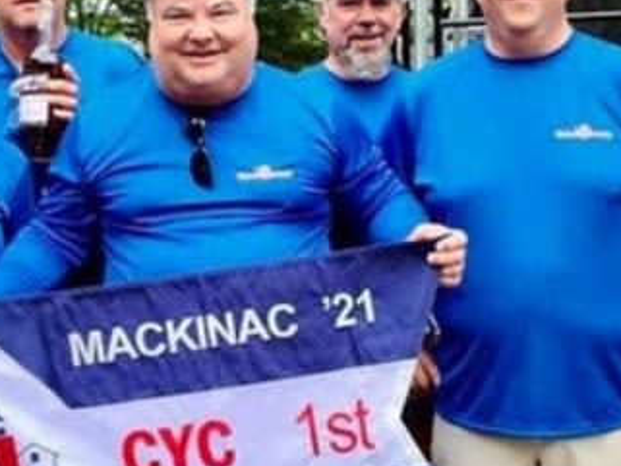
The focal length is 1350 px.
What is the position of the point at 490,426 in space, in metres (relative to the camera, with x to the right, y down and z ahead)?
(0.46, 0.50, 3.51)

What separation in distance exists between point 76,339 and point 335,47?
1696mm

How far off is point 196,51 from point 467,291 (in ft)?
3.04

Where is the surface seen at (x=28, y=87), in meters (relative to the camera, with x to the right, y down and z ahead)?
(-0.77, -0.40, 3.67)

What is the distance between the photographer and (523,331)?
3.41m

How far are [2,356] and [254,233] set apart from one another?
0.67 meters

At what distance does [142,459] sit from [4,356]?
413 mm

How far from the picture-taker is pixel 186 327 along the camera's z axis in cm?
319

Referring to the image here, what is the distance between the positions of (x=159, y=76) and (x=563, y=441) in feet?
4.53

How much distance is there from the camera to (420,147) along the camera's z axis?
357cm

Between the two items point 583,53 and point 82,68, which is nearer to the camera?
point 583,53

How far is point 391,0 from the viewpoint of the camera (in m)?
4.46

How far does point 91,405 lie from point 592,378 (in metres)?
1.25

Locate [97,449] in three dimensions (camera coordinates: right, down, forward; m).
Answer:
(-0.51, 0.52, 3.24)

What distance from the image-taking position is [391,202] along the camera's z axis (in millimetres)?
3403

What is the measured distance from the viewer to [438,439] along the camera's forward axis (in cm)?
366

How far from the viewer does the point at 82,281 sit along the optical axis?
348 centimetres

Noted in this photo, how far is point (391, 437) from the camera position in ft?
10.9

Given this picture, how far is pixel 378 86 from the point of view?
14.7 feet

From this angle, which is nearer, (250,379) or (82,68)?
(250,379)
